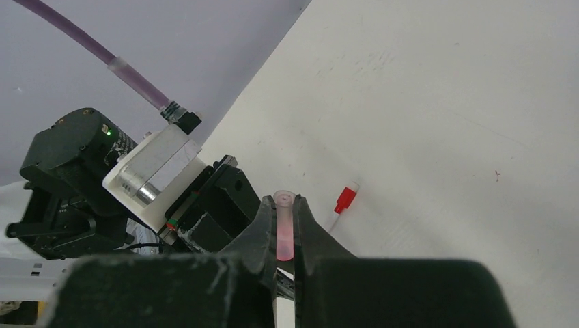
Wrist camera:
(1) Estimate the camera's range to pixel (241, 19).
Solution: 639 mm from the camera.
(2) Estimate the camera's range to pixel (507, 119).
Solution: 295 mm from the camera.
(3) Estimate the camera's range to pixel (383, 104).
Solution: 395 mm from the camera.
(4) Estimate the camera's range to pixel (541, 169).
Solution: 263 mm from the camera.
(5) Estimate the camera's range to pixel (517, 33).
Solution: 320 mm from the camera.
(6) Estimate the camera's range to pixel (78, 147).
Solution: 208 mm from the camera.
